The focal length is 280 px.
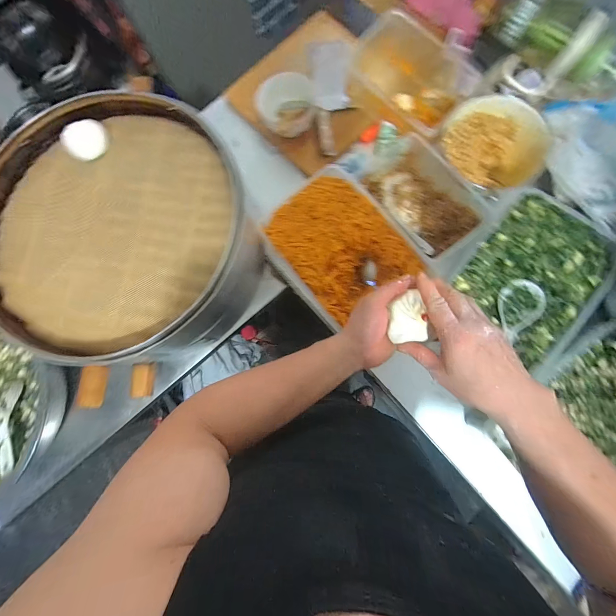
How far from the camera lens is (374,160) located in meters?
0.62

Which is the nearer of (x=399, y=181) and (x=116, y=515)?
(x=116, y=515)

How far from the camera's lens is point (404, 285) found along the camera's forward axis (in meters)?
0.34

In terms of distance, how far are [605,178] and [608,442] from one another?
0.47 metres

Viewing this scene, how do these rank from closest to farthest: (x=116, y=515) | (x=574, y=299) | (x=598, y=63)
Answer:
(x=116, y=515), (x=574, y=299), (x=598, y=63)

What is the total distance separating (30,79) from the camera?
114.4 centimetres

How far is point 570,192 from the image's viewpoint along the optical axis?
0.54m

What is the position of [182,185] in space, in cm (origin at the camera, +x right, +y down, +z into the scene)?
(-23.6, -22.9, 52.2)

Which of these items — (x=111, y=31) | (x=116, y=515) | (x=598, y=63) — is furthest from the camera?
(x=111, y=31)

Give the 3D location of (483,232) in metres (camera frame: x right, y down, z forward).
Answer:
(0.319, -0.138, 0.505)

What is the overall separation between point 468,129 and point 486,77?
18.1 centimetres

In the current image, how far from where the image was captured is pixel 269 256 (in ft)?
2.08

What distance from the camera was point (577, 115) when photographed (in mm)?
566

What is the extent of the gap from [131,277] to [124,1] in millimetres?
1338

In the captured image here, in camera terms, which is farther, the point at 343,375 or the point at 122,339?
the point at 122,339

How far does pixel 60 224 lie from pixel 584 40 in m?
1.04

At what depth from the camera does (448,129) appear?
57.1 cm

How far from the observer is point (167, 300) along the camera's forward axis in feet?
1.59

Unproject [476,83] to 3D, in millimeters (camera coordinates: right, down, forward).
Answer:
(378, -504, 625)

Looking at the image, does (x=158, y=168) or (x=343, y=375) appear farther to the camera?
(x=158, y=168)

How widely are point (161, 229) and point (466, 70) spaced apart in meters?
0.76

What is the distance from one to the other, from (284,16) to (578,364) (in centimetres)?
180.0

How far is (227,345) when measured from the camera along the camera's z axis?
39.28 inches
